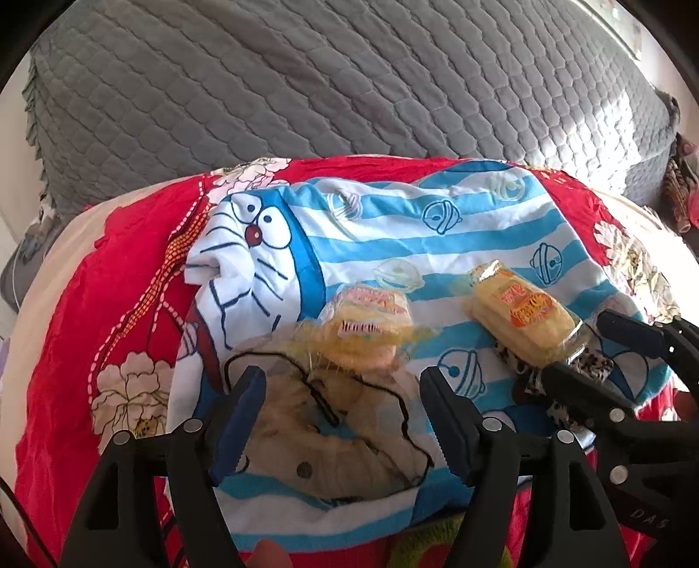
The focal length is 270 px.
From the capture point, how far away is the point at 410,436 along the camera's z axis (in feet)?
0.35

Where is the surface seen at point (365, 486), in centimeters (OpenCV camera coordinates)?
(0.9, 8.0, 9.5)

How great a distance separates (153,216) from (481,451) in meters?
0.36

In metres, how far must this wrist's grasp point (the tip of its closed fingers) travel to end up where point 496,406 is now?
0.10

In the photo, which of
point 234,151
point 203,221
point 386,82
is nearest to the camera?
point 203,221

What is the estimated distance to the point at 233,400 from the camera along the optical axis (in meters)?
0.09

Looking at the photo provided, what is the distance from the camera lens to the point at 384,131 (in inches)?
14.60

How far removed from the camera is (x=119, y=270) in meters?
0.20

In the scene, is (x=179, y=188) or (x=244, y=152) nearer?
(x=179, y=188)

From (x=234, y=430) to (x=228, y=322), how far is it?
3.04 inches

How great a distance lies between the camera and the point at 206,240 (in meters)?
0.17

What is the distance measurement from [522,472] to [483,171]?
0.24 metres

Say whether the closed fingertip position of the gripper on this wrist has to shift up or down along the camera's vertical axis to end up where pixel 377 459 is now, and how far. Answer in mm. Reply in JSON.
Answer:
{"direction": "down", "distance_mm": 36}

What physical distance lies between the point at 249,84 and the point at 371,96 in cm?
18.8

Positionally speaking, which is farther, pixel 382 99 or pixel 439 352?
pixel 382 99

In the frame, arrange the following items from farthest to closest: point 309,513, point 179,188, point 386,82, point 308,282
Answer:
point 386,82 > point 179,188 > point 308,282 > point 309,513

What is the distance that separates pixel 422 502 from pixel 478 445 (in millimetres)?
42

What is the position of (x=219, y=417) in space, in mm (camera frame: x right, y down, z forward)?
(-42, 39, 76)

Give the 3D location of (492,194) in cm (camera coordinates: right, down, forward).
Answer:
(13.2, -9.5, 20.4)

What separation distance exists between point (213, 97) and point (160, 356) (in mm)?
380

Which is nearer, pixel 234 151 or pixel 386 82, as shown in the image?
pixel 386 82

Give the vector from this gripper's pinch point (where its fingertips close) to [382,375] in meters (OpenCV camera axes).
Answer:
(0.016, -0.002, -0.017)

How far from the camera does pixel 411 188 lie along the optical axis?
213 mm

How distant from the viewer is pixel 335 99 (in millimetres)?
328

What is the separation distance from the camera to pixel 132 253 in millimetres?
217

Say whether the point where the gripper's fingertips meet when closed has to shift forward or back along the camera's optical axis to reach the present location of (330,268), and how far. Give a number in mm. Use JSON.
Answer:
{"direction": "forward", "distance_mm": 79}

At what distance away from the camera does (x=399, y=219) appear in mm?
218
